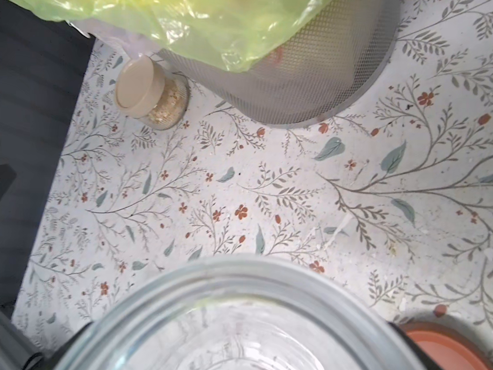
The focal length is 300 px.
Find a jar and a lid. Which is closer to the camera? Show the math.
Jar: at (152, 94), depth: about 38.6 cm
Lid: at (451, 350), depth: about 21.5 cm
Depths: 21.5 < 38.6
Closer to the camera: lid
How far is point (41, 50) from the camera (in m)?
0.62
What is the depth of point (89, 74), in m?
0.64
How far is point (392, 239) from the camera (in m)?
0.27
